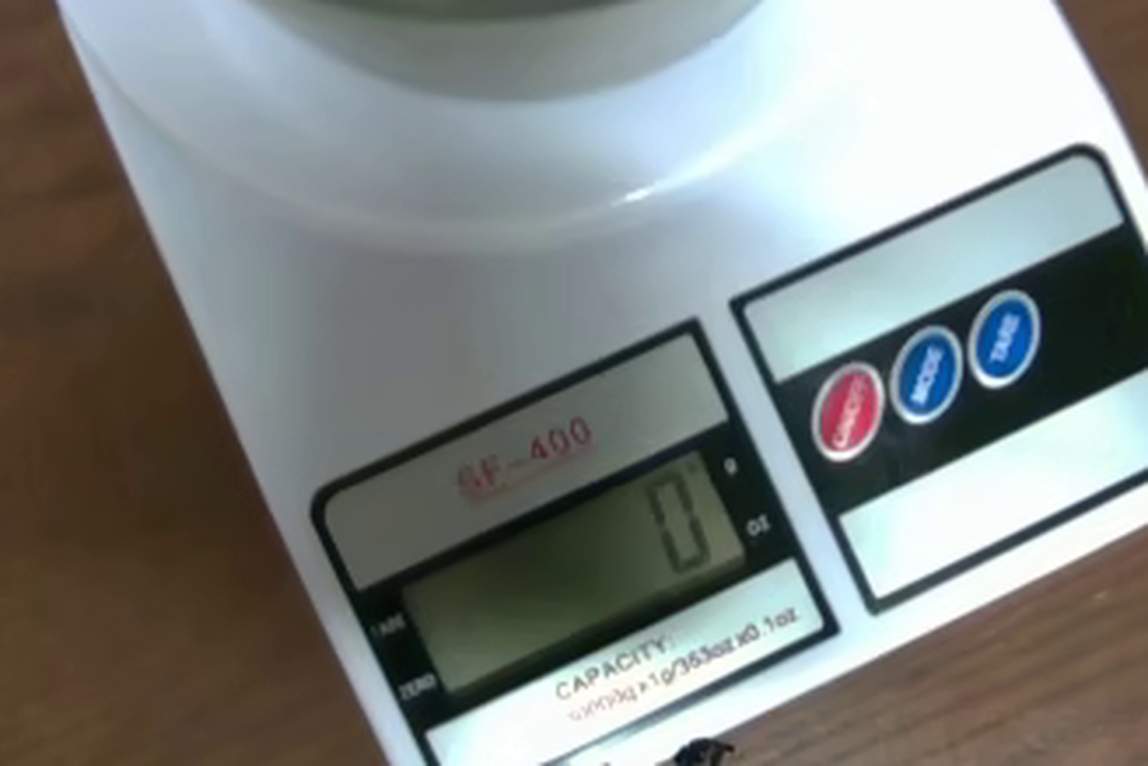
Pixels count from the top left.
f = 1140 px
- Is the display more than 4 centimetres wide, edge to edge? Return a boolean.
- False
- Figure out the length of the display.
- About 5.1 centimetres
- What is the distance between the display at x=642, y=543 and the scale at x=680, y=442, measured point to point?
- About 1.7 centimetres
